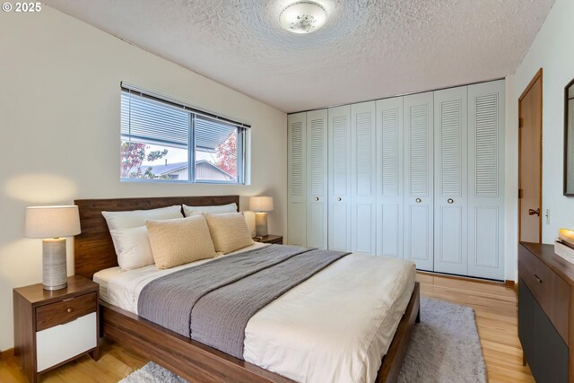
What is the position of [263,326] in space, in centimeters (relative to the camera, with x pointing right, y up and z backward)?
(-12, -67, -141)

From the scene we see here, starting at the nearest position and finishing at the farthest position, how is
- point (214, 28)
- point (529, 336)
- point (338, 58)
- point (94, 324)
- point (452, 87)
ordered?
point (529, 336) < point (94, 324) < point (214, 28) < point (338, 58) < point (452, 87)

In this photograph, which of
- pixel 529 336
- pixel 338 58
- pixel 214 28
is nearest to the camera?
pixel 529 336

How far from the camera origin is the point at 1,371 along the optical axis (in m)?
1.87

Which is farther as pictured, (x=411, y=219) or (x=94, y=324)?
(x=411, y=219)

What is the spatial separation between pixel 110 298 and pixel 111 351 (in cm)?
39

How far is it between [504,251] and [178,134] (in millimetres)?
4216

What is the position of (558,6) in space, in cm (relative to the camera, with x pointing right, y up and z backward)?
(190, 130, -200)

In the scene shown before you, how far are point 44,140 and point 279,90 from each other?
2697mm

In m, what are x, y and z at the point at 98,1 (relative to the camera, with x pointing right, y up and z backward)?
(-1.39, 1.40, -2.10)

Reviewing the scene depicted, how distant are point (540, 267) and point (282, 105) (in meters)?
3.94

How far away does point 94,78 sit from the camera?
2.48m

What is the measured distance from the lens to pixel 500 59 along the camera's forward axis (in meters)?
2.99

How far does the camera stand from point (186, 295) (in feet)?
5.77

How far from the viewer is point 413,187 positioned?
4.09 meters

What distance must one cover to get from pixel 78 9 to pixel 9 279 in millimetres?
2073

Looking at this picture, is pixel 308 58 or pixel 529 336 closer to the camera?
pixel 529 336

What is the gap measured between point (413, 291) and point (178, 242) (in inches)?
78.4

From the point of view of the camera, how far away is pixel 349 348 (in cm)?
122

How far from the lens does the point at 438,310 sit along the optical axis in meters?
2.78

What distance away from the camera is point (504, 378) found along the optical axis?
5.96 feet

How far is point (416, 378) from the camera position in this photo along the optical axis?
5.84 feet
